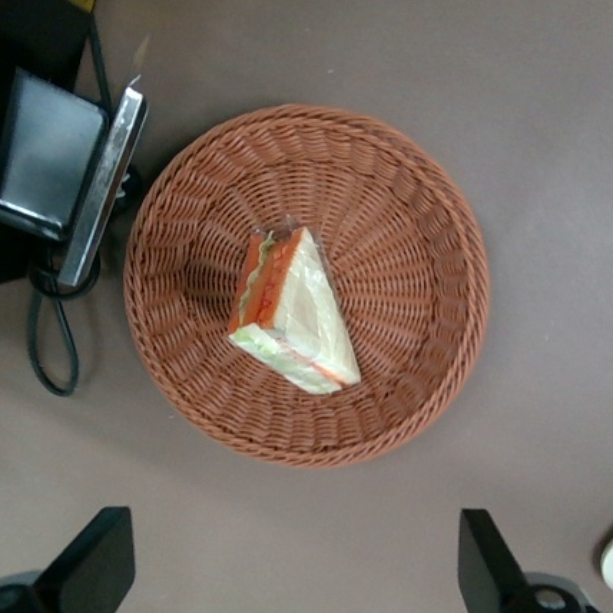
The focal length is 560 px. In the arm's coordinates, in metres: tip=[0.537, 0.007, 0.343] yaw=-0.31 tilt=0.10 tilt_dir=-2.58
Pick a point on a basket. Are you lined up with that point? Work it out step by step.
Basket: pixel (437, 274)
Spot straight below the gripper: (349, 308)
Offset right in the image: about 0.074 m
Offset up in the image: about 0.028 m
Image right, in the arm's axes = (cos(yaw), sin(yaw)) = (cos(-0.31), sin(-0.31)) = (0.952, -0.305)
Image up, in the arm's axes = (-sin(yaw), cos(yaw)) = (0.305, 0.952)
Move = offset right * image right + offset up * image up = 0.074 * (0.952, -0.305) + 0.028 * (0.305, 0.952) = (0.079, 0.004) m
New position = tip + move = (0.537, 0.007) + (0.079, 0.004) = (0.616, 0.011) m
Distance to move = sqrt(0.079^2 + 0.004^2) = 0.079 m
Lined up (within 0.02 m)? 0.079 >= 0.02, so no
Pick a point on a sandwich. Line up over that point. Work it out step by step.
Sandwich: pixel (292, 310)
Spot straight below the gripper: (349, 308)
Offset right in the image: about -0.037 m
Offset up in the image: about 0.016 m
Image right, in the arm's axes = (cos(yaw), sin(yaw)) = (cos(-0.31), sin(-0.31)) = (0.952, -0.305)
Image up, in the arm's axes = (-sin(yaw), cos(yaw)) = (0.305, 0.952)
Move = offset right * image right + offset up * image up = -0.037 * (0.952, -0.305) + 0.016 * (0.305, 0.952) = (-0.030, 0.027) m
New position = tip + move = (0.537, 0.007) + (-0.030, 0.027) = (0.507, 0.034) m
Distance to move = sqrt((-0.030)^2 + 0.027^2) = 0.040 m
Lined up before moving (within 0.02 m)? 0.040 >= 0.02, so no
